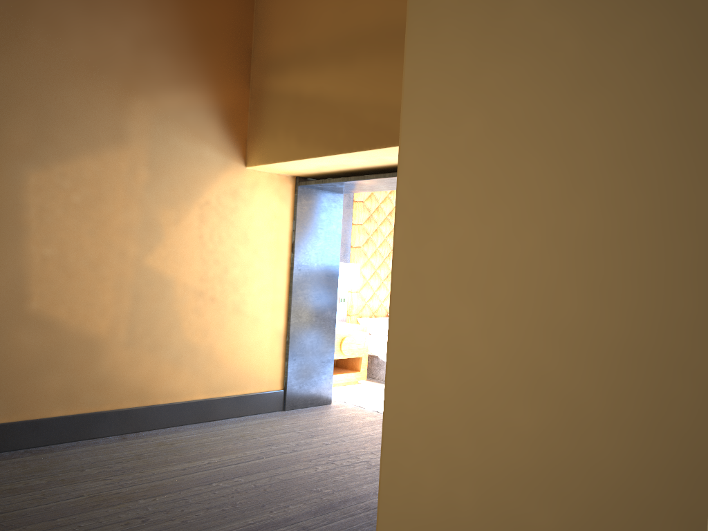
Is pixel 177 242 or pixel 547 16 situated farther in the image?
pixel 177 242

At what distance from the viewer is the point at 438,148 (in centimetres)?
77

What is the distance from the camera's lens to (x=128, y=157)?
4633mm

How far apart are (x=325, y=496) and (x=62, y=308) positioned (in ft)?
7.52

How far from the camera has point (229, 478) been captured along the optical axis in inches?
153

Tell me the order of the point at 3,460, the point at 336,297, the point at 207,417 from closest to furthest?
the point at 3,460 < the point at 207,417 < the point at 336,297

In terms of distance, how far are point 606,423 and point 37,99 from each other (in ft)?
14.8

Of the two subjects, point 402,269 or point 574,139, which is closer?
point 574,139

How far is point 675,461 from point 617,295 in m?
0.16

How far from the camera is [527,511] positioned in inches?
26.3

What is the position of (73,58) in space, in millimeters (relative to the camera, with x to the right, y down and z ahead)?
(-1977, -1551, 4323)

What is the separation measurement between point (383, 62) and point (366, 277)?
13.6 ft

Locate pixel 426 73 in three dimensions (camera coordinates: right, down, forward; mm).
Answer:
(93, -263, 788)

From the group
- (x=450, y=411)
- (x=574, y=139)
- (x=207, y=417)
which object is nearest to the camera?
(x=574, y=139)

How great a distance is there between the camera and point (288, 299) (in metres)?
5.76

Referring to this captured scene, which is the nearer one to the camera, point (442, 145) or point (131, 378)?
point (442, 145)

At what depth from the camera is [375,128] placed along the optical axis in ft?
13.8

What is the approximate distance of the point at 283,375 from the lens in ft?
18.9

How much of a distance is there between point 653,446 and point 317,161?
443cm

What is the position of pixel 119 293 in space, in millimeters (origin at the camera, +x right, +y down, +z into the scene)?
(-1775, 114, 4635)

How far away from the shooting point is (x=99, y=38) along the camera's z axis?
4437 millimetres

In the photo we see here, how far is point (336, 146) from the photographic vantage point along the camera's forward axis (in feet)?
14.8

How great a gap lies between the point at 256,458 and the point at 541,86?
159 inches
